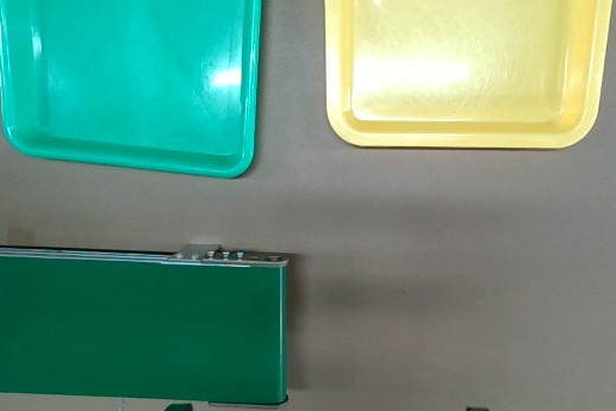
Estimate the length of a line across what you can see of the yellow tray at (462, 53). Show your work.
Physical span ≈ 26.6 cm
Opposite edges: (325, 55), (604, 55)
Span in pixels = 604 − 325 = 279 px
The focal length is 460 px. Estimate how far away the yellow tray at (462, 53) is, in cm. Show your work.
Distance = focal length × physical span / span in pixels = 460 × 26.6 / 279 = 43.9 cm
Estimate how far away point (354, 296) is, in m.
0.522
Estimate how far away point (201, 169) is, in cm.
46.7
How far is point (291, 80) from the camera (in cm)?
46.8
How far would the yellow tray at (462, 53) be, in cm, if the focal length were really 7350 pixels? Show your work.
Distance = focal length × physical span / span in pixels = 7350 × 26.6 / 279 = 700.8 cm
